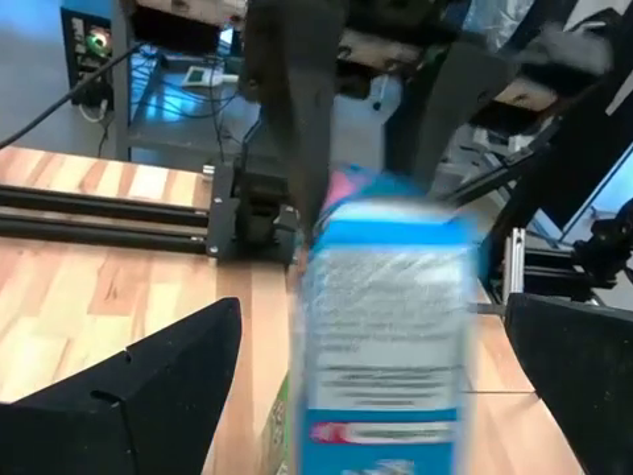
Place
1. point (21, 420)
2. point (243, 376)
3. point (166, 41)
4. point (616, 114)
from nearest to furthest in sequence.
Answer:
point (21, 420)
point (166, 41)
point (243, 376)
point (616, 114)

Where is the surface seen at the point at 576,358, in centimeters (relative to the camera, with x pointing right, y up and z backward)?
(4.9, -2.3, -7.8)

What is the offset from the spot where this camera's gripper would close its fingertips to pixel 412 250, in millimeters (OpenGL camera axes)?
(9, 17, 7)

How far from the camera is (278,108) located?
0.16m

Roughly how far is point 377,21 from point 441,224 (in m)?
0.10

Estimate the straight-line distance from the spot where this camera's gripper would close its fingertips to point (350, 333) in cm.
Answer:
0.9

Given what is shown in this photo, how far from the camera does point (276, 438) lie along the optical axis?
1.121 feet

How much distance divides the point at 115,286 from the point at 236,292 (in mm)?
139

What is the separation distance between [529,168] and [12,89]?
2.53 m

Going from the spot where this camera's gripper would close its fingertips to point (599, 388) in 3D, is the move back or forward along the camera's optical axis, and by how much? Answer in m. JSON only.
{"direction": "back", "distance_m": 0.036}

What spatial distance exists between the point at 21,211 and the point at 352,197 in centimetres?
57.3

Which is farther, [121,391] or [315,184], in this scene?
[315,184]

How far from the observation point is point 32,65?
8.035ft

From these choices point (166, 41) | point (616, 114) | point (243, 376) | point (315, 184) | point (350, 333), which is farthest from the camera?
point (616, 114)

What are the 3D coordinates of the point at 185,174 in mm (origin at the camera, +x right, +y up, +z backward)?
(-212, 102, -703)

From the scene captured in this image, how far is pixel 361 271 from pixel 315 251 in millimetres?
12

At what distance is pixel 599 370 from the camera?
2.84 inches

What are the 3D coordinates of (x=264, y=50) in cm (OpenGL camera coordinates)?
(-1.9, 6.7, -15.5)

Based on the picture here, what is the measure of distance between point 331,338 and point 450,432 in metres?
0.04

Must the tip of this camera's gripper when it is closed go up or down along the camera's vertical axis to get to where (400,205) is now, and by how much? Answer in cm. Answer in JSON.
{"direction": "up", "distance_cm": 2.8}

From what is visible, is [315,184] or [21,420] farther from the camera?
[315,184]

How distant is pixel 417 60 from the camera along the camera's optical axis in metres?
0.17

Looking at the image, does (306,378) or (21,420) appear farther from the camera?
(306,378)

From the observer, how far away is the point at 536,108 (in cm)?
18.8

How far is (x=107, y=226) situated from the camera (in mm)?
545

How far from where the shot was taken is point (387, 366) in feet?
0.34

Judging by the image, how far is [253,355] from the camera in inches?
18.82
